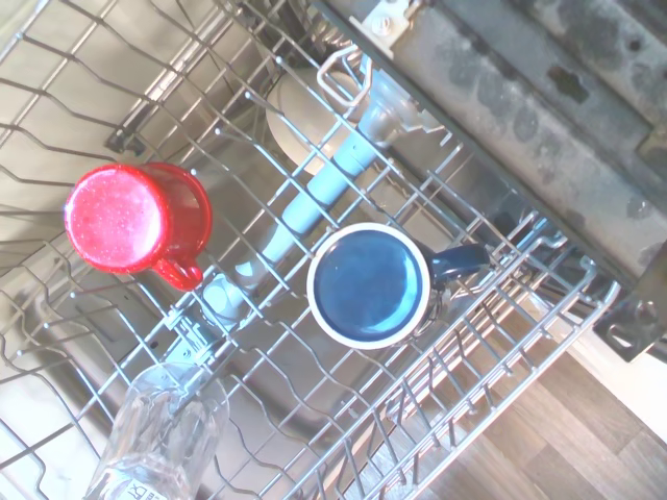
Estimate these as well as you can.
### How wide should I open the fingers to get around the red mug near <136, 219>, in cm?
10.9 cm

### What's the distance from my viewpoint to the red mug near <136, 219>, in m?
0.445 m

